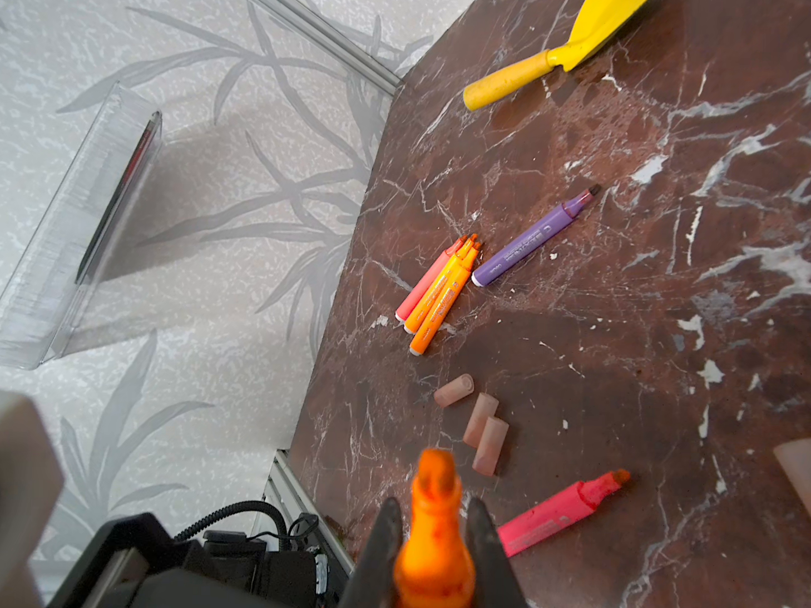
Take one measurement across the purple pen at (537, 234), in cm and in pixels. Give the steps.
Real size ≈ 11.6 cm
Opposite edges: (475, 283), (595, 190)
Size in pixels = sqrt((595 - 475)^2 + (283 - 190)^2) = 152 px
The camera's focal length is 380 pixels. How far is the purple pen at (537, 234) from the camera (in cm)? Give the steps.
Depth = focal length * real size / size in pixels = 380 * 11.6 / 152 = 29.0 cm
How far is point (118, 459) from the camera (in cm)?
57.1
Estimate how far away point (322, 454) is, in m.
0.520
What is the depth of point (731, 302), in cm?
18.0
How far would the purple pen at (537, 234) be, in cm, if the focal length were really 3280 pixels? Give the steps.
Depth = focal length * real size / size in pixels = 3280 * 11.6 / 152 = 250.3 cm
